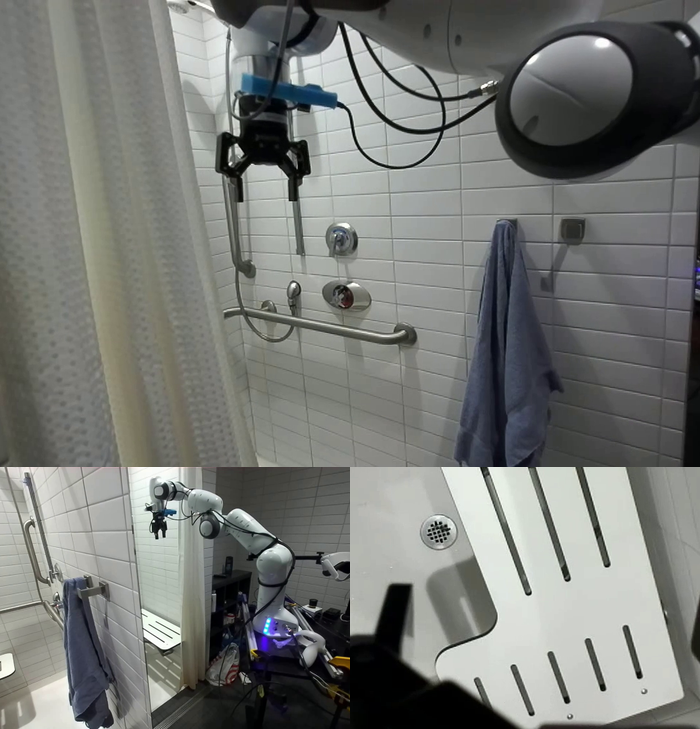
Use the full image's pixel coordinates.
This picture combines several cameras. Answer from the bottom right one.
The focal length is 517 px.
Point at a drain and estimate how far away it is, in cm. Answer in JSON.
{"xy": [438, 533], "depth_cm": 156.6}
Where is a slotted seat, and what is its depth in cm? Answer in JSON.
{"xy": [583, 592], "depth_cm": 108.9}
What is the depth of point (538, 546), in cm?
103.7
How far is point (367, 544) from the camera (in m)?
1.56
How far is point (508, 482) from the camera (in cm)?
97.9
